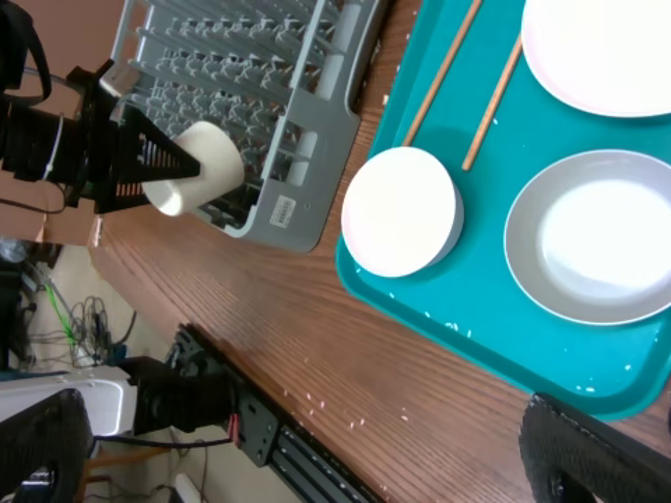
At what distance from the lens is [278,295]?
22.66 inches

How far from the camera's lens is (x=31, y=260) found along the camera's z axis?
325.7 cm

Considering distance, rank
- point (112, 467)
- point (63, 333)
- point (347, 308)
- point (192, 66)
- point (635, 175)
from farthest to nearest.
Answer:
point (63, 333), point (112, 467), point (192, 66), point (347, 308), point (635, 175)

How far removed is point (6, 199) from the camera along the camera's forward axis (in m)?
0.78

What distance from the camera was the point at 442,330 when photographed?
16.71 inches

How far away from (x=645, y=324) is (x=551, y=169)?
12.8cm

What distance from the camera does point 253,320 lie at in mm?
599

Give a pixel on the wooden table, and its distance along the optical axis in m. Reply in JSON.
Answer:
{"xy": [348, 405], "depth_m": 0.491}

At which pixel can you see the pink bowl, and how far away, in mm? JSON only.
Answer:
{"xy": [401, 210], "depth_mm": 443}

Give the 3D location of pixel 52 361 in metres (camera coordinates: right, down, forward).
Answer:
(-1.969, 0.765, 3.000)

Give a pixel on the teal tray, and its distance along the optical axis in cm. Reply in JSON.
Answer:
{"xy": [516, 363], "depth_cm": 38.7}

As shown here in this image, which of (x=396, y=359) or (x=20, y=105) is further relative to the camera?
(x=396, y=359)

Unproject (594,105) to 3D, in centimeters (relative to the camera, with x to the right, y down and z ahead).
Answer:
(19.6, -11.1, 35.7)

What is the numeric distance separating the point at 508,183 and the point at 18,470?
1.327 feet

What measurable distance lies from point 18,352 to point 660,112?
4.10 metres

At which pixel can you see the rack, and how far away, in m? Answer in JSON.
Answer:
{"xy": [250, 70], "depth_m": 0.623}

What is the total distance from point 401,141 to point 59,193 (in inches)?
28.01

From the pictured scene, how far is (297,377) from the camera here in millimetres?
542

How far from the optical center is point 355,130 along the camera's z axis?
522 millimetres

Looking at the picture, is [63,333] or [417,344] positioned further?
[63,333]

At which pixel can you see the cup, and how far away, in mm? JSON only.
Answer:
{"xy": [207, 162], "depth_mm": 442}

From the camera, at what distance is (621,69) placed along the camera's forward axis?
358mm

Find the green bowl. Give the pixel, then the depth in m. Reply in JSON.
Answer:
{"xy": [607, 238], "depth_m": 0.353}
